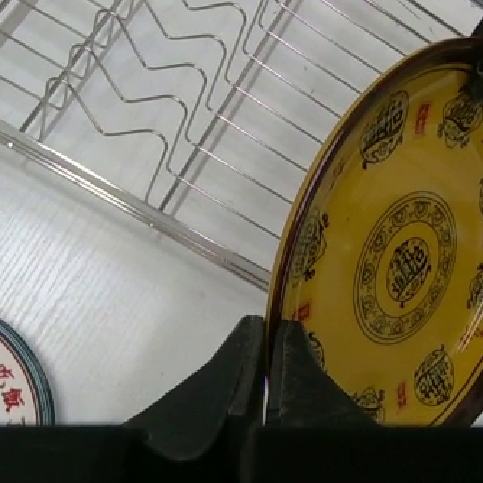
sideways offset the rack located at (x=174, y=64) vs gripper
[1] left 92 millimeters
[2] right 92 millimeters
[1]

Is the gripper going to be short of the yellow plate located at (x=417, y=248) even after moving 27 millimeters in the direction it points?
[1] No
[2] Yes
[2]

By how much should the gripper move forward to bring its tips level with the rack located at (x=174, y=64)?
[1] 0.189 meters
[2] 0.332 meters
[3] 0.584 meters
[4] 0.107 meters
[2]

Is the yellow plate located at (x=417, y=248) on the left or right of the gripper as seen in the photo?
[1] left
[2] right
[2]

